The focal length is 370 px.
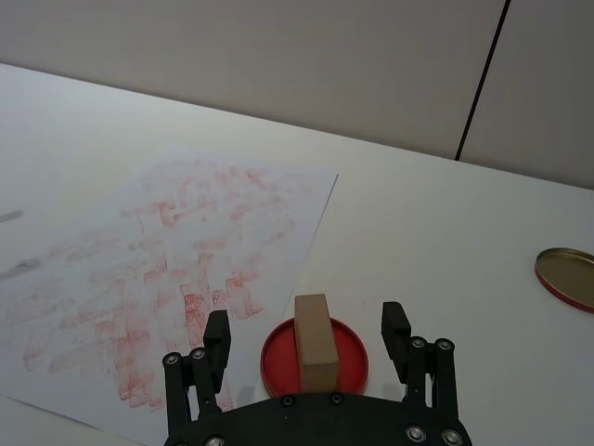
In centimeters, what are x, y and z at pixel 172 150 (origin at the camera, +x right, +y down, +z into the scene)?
(-14.2, -8.4, 42.3)

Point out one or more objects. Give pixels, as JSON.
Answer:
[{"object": "stamp", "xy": [313, 339]}]

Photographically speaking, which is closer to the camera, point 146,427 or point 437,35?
point 146,427

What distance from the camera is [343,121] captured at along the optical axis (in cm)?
45.4

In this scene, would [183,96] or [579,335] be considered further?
[183,96]

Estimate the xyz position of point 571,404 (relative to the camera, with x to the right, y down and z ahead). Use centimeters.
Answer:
(16.1, 10.5, 21.1)

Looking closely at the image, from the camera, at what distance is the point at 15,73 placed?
0.61 meters

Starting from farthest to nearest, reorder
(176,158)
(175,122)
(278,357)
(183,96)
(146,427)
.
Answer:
(183,96), (175,122), (176,158), (278,357), (146,427)

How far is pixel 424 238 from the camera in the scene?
31.8cm

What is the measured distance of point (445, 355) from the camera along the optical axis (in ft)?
0.48

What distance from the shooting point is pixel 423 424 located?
0.10 metres

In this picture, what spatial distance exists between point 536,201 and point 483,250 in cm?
10.4

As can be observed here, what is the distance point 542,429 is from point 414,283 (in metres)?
0.11

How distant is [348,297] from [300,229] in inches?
3.21

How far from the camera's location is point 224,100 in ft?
1.67

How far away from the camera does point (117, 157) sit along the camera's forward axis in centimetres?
40.8

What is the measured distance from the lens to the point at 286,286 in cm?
27.5

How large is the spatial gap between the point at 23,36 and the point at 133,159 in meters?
0.40
